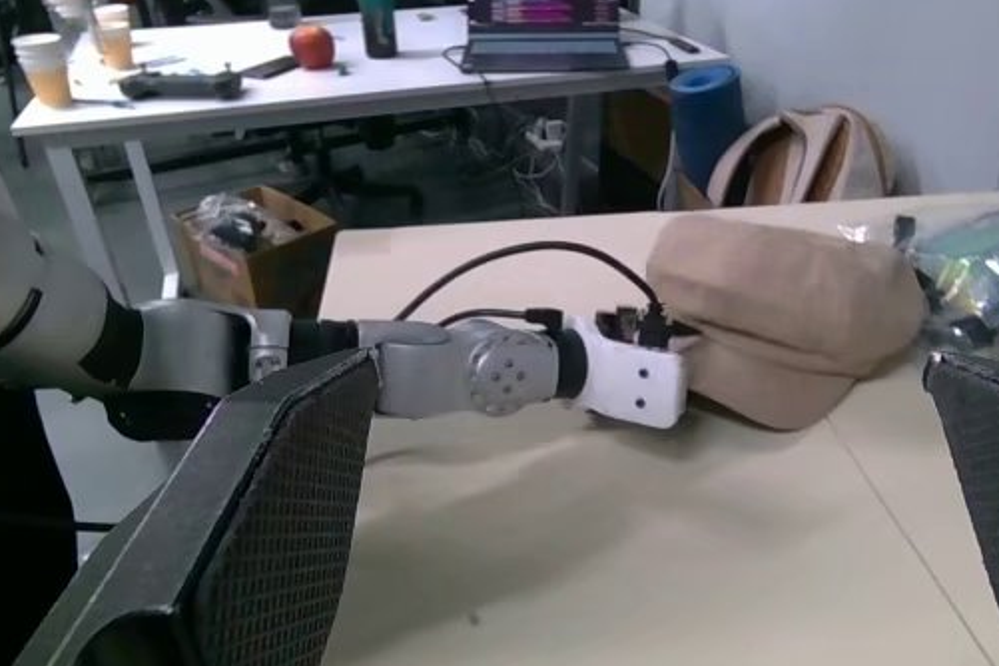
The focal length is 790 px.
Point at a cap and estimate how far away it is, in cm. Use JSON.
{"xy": [800, 314], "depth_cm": 56.6}
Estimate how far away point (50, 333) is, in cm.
34.4
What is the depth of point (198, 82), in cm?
124.6
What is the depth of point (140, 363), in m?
0.384
